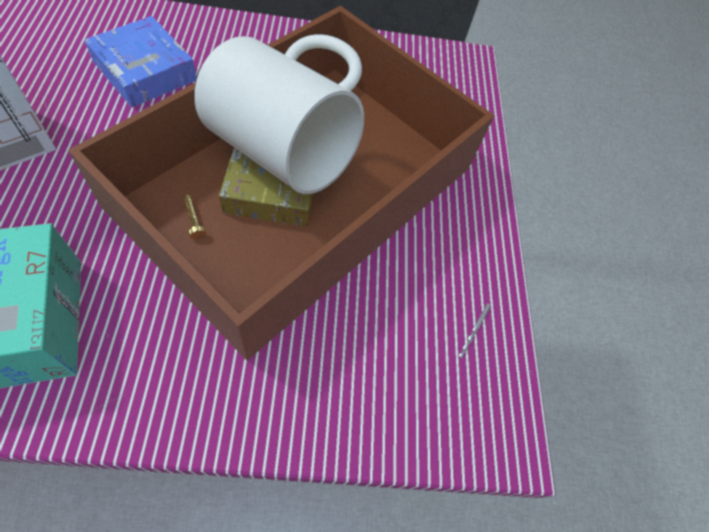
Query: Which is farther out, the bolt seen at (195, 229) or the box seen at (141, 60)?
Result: box
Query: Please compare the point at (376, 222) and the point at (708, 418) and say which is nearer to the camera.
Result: point at (376, 222)
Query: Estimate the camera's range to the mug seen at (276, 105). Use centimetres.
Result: 35.4
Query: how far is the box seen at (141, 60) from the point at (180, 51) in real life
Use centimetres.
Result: 4.0
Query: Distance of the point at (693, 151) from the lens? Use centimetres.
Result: 172.7
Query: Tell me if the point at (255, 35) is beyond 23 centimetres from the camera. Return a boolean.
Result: True
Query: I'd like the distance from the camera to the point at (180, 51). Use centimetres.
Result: 50.7
